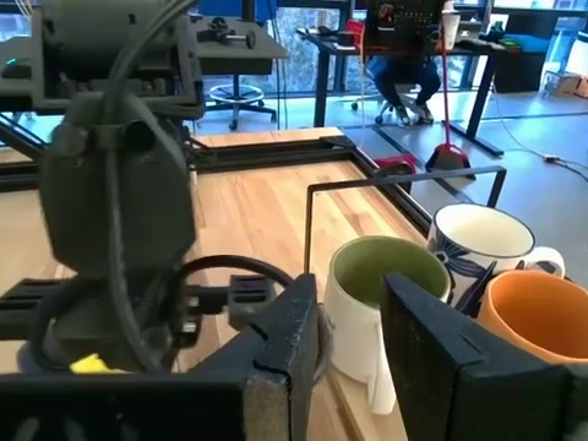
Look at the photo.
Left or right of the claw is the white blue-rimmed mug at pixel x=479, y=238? right
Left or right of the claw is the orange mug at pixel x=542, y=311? right
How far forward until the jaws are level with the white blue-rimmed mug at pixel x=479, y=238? 21.5 cm
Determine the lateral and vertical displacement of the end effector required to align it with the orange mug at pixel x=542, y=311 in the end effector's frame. right by 17.2 cm, then down by 12.1 cm
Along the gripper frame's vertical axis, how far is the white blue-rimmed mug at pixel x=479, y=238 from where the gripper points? down by 7.6 cm
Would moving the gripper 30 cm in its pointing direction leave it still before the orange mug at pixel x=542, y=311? no
